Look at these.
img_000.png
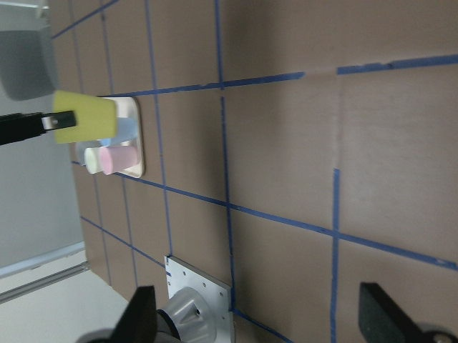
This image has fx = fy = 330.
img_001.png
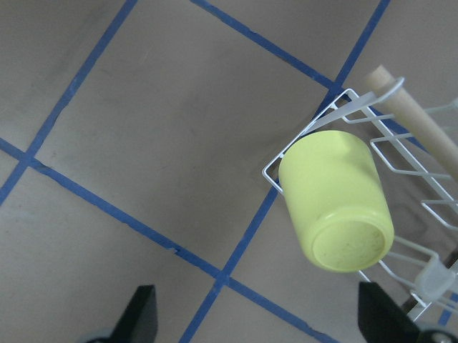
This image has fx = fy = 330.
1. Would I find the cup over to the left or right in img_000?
Left.
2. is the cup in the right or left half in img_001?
Right.
